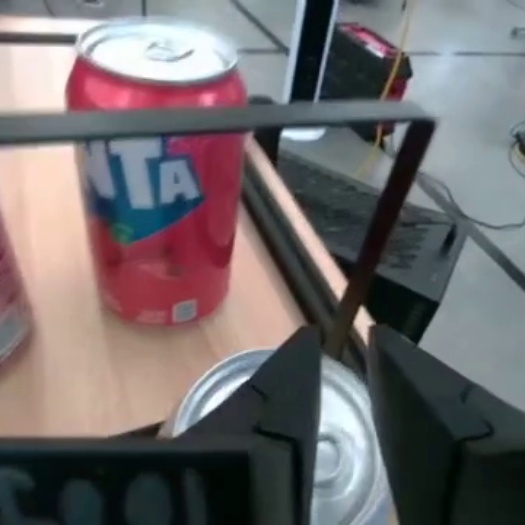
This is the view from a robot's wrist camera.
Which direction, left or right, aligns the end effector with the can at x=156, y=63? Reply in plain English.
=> The side of the gripper that the can at x=156, y=63 is on is the left.
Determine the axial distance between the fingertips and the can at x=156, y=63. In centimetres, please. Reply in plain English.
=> Moving straight along its axis, the tool tip reaches the level of the can at x=156, y=63 after 7.6 cm.
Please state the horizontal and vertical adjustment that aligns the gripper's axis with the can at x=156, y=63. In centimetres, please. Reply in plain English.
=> The sideways and vertical offset from the gripper's axis to the can at x=156, y=63 is 5.9 cm left and 6.3 cm up.
